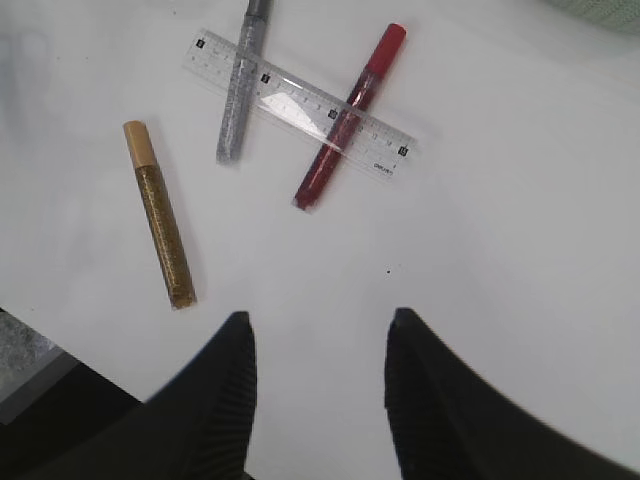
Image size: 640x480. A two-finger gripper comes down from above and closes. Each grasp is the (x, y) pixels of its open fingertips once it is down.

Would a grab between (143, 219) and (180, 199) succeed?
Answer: Yes

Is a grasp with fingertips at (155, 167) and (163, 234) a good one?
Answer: No

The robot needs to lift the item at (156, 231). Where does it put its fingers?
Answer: [[139, 221], [187, 205]]

